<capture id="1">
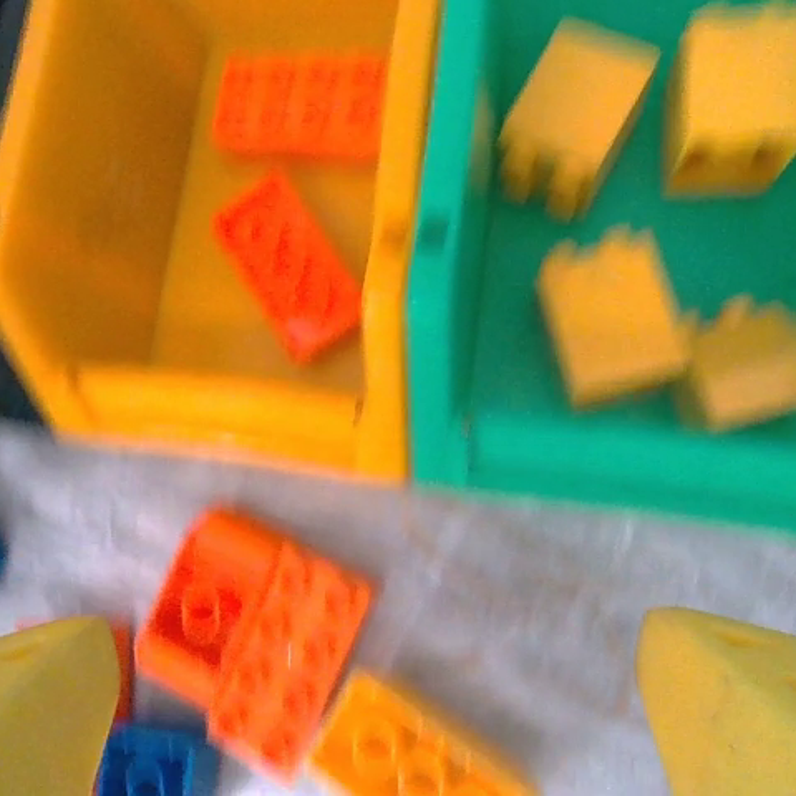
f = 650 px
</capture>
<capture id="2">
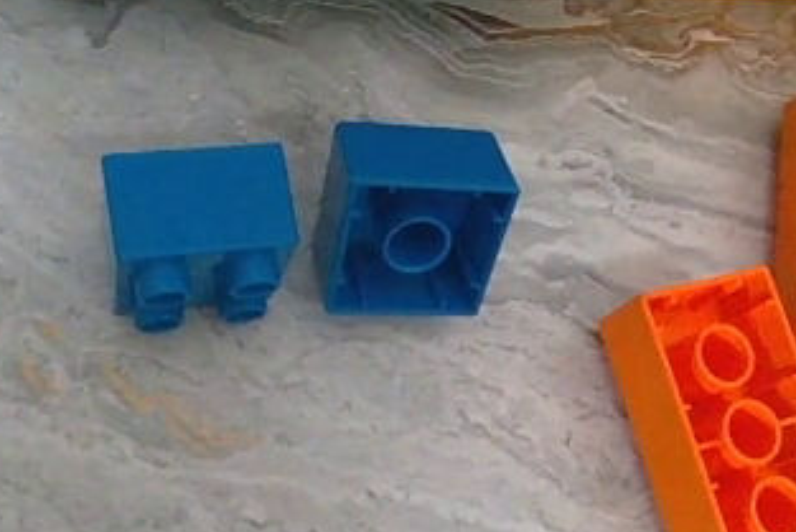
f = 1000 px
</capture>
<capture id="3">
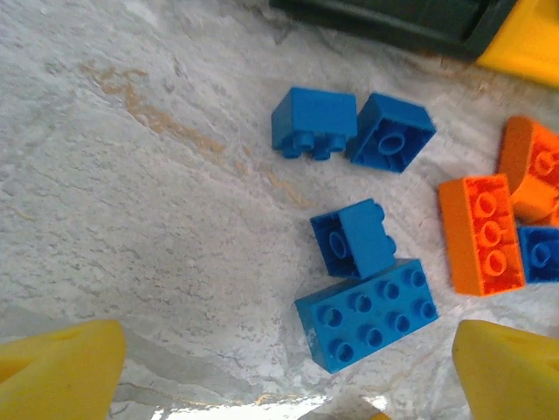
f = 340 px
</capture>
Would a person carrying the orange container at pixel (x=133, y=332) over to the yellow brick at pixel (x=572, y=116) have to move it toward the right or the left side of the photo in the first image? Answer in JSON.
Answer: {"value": "right"}
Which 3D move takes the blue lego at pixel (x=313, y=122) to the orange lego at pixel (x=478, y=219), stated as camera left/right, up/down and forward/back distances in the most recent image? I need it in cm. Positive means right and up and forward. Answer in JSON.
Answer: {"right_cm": 9.5, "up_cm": -4.3, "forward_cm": 4.0}
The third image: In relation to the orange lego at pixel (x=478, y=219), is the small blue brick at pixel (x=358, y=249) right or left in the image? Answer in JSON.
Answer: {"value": "left"}
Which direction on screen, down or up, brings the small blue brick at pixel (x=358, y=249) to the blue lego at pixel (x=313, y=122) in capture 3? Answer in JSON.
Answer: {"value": "up"}
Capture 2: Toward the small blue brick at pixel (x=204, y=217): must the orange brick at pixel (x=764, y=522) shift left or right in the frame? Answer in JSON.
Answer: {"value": "left"}
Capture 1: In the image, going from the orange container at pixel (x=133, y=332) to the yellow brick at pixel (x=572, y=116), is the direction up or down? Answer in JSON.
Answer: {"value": "up"}
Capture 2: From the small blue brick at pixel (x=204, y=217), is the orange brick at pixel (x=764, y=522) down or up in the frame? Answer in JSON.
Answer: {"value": "down"}
